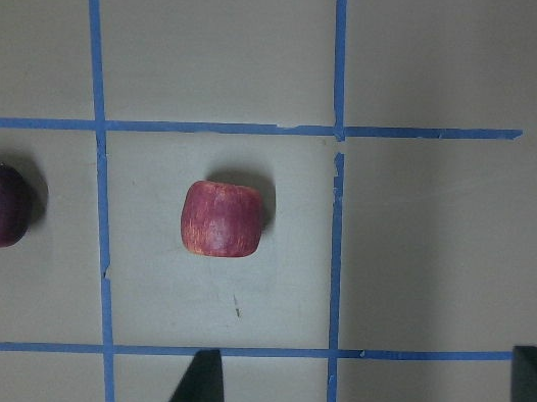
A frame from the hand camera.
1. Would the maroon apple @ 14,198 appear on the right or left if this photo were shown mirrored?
right
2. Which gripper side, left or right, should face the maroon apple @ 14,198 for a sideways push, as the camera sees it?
left
